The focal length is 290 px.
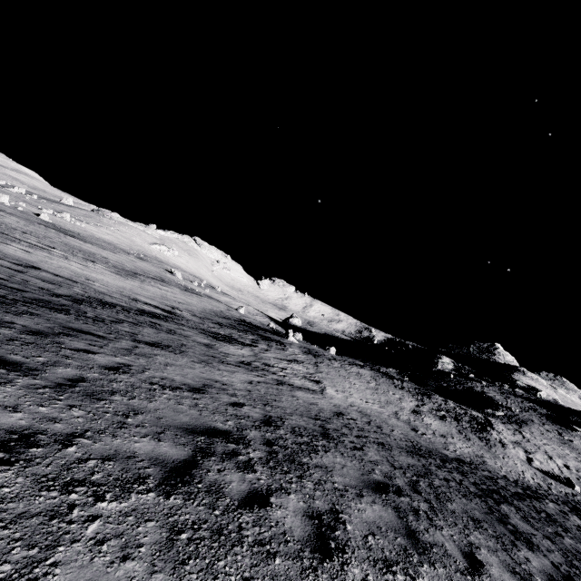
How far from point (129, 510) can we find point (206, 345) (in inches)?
513

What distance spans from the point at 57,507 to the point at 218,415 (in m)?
4.25

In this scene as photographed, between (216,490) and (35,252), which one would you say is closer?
(216,490)

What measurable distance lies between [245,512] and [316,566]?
1.04 metres

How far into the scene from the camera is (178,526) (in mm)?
3150

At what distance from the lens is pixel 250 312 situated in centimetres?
6812

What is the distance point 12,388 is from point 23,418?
910mm

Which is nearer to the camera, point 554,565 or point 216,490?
point 216,490

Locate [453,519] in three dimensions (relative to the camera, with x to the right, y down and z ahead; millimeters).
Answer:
(3655, 5141, 6516)

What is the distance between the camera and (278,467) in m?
5.56

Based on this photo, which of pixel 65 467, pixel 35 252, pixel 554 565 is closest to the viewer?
pixel 65 467

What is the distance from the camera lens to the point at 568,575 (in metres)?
6.12

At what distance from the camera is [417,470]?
9.25 meters

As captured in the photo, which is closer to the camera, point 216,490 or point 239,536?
point 239,536

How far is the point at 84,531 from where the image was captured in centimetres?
266

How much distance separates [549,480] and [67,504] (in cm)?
2511

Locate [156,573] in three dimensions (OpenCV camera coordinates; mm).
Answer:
(-1175, 2481, 2549)

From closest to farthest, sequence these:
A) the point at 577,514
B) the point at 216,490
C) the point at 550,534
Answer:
the point at 216,490, the point at 550,534, the point at 577,514

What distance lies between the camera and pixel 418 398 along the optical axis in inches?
986

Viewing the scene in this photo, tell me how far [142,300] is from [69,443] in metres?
18.5

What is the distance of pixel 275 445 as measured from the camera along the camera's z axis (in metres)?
6.57

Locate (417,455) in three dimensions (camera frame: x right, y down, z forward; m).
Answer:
(4.99, 6.49, 11.45)

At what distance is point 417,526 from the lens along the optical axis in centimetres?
549
